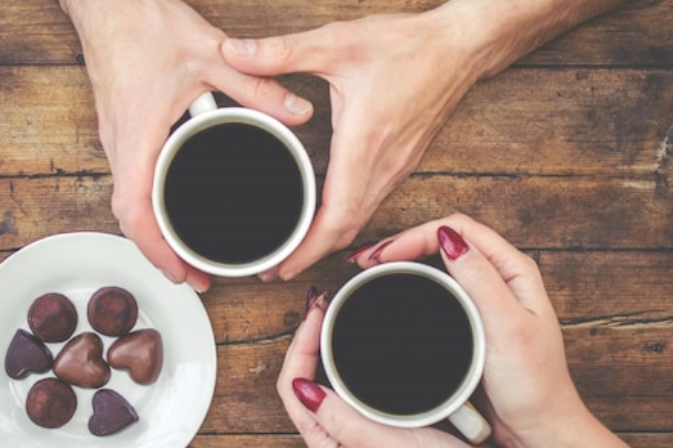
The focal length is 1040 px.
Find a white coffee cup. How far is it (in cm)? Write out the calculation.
Pixel: (224, 218)
Endpoints: (210, 92), (250, 273)
Apparent span = √((250 - 210)² + (273 - 92)²) = 185 px
Real span ≈ 9.7 cm
Distance from the camera = focal length × real span / apparent span = 1040 × 9.7 / 185 = 54.5 cm
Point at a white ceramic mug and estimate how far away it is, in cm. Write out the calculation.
Pixel: (460, 392)
Endpoints: (348, 281), (488, 436)
Apparent span = √((488 - 348)² + (436 - 281)²) = 209 px
Real span ≈ 11.1 cm
Distance from the camera = focal length × real span / apparent span = 1040 × 11.1 / 209 = 55.2 cm
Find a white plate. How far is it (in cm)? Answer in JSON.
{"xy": [75, 441], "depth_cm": 63.5}
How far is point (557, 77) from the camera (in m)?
0.674
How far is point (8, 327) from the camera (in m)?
0.632
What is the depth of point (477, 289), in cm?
56.8
